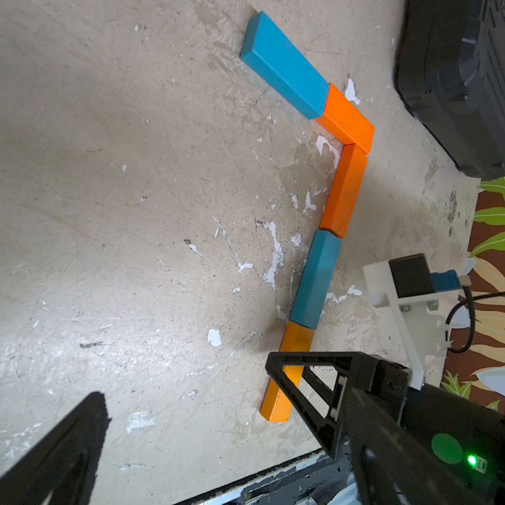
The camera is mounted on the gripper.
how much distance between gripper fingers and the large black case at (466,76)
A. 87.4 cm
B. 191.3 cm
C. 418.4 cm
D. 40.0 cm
D.

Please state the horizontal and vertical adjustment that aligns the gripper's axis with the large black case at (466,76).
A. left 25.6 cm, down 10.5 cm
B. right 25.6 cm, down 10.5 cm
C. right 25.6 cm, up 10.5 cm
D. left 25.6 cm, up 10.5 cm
C.

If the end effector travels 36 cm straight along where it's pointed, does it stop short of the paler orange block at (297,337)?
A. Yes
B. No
B.

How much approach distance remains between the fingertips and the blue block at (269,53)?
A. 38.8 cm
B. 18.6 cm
B.

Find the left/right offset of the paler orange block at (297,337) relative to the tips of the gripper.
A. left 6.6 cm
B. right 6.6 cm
B.

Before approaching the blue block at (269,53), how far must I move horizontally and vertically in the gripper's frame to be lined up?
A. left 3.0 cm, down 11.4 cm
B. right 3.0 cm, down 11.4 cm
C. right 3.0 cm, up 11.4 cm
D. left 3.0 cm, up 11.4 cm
C.

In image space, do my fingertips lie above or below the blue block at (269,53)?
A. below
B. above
A.

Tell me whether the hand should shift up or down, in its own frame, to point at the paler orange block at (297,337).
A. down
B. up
A.

